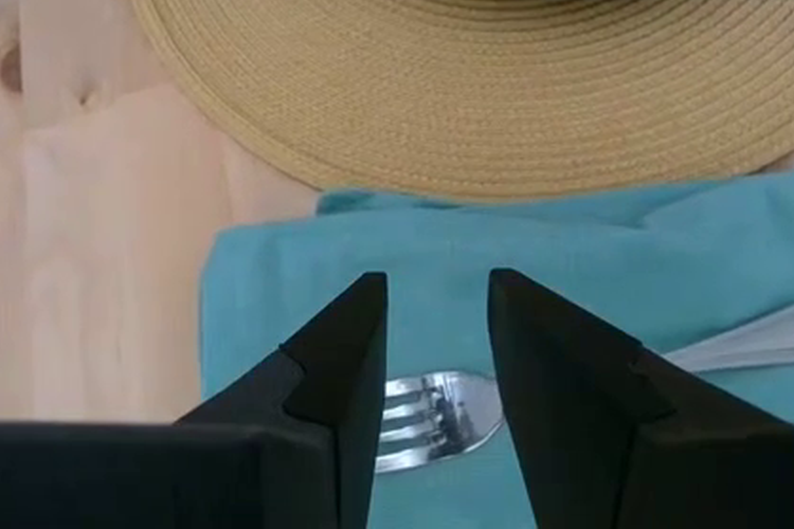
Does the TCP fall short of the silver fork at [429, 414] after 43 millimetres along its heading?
Yes.
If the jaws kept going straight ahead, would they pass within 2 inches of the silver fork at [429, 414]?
No.
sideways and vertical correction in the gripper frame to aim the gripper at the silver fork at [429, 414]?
3 millimetres right, then 79 millimetres down.
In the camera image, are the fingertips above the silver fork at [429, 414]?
Yes.
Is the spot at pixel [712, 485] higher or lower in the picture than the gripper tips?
Lower.
